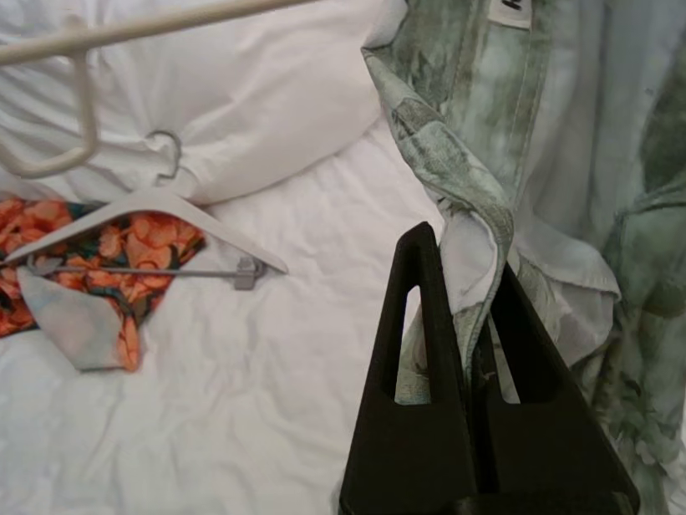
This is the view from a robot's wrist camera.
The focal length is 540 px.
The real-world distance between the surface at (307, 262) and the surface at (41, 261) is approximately 42.5 cm.
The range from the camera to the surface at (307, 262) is 81.5 cm.
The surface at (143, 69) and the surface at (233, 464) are 61.7 cm apart.
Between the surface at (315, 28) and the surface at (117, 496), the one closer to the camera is the surface at (117, 496).
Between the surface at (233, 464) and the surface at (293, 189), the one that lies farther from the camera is the surface at (293, 189).
